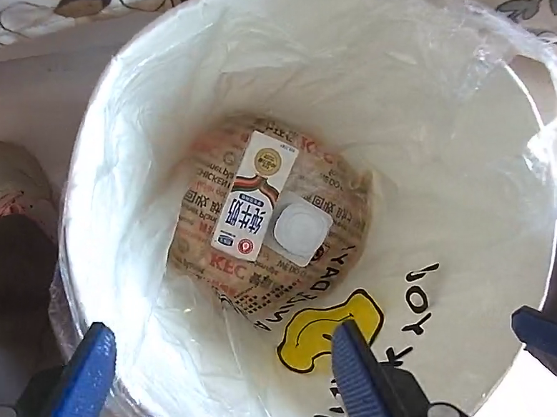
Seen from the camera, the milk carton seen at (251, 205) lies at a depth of 42cm.
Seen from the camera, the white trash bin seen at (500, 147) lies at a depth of 20cm.
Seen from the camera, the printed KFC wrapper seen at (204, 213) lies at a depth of 42cm.
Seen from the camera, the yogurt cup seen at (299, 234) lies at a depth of 42cm.
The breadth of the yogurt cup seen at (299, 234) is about 5cm.
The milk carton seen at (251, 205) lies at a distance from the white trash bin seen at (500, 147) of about 25cm.
